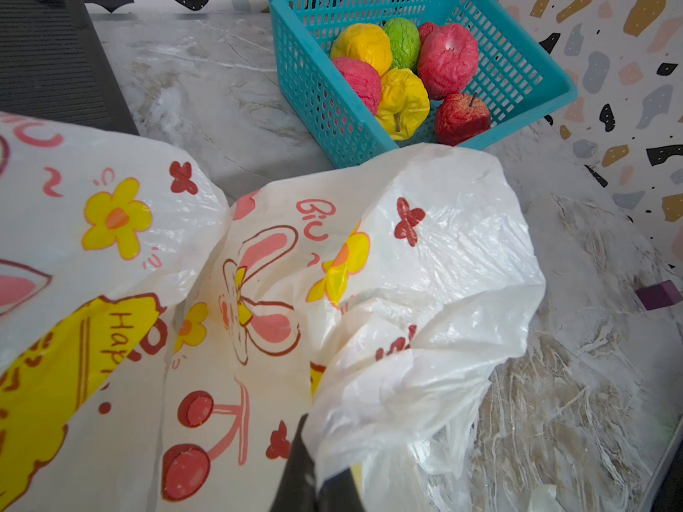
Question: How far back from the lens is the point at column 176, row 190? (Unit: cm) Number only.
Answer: 13

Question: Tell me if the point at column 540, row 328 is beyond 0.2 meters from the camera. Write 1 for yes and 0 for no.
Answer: 1

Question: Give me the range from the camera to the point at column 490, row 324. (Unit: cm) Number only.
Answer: 13

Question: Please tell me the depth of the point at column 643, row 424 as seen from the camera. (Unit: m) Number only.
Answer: 0.35

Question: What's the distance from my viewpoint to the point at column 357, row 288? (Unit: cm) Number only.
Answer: 10

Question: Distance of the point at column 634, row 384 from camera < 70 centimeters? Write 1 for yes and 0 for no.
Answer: 1

